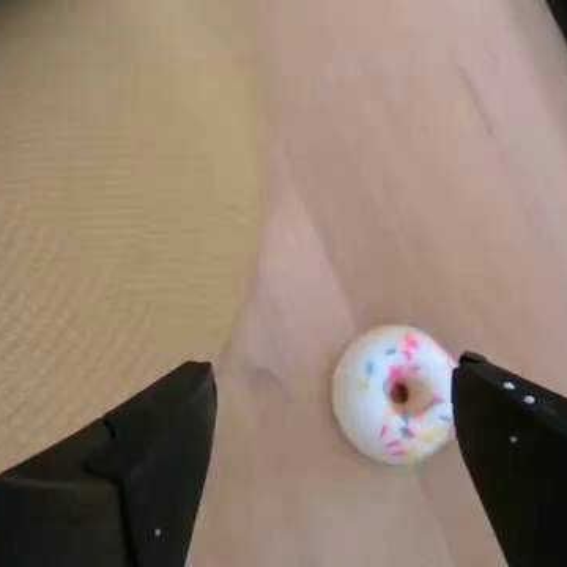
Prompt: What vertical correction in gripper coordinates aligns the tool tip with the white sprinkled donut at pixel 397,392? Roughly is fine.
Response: 4 cm down.

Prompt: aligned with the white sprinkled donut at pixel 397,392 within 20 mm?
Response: No.

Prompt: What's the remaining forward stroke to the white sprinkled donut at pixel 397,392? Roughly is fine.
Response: 6 cm.

